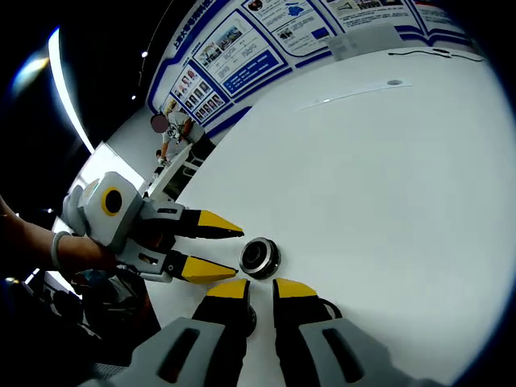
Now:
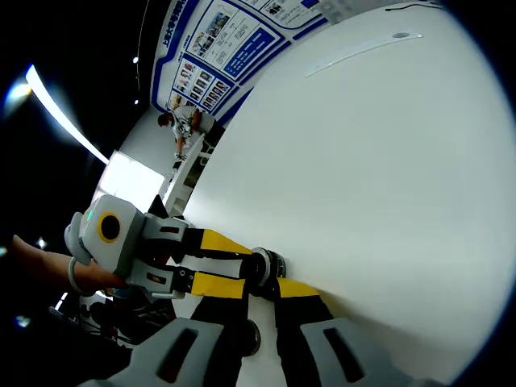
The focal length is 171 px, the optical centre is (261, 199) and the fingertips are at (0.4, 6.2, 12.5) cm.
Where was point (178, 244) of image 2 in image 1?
[176, 223]
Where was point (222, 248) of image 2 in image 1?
[217, 225]
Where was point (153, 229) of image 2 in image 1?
[150, 210]
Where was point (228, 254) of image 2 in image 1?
[222, 231]
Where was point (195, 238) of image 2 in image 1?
[192, 218]
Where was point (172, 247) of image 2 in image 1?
[169, 227]
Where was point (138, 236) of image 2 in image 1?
[135, 216]
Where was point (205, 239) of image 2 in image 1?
[202, 217]
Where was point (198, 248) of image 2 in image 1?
[195, 226]
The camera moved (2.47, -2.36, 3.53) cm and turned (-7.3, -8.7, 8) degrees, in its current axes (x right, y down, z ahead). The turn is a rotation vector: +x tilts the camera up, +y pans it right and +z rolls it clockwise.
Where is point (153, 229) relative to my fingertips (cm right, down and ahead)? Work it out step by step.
Match in image 1: (150, 210)
Lens distortion: too large to triangulate
Depth ≈ 15.1 cm
Right of the camera ≈ -11.2 cm
Down from the camera ≈ 3.1 cm
From the fingertips = (right, down, depth) - fingertips = (-11.2, 3.1, 15.1) - (0.4, 6.2, 12.5) = (-11.6, -3.1, 2.6) cm
Would the fingertips close on that exact spot? no
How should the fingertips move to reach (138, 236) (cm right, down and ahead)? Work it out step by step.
Match in image 1: (135, 216)
Lens distortion: too large to triangulate
Depth ≈ 14.2 cm
Right of the camera ≈ -12.9 cm
Down from the camera ≈ 3.9 cm
From the fingertips = (right, down, depth) - fingertips = (-12.9, 3.9, 14.2) - (0.4, 6.2, 12.5) = (-13.3, -2.3, 1.7) cm
Would the fingertips close on that exact spot? no
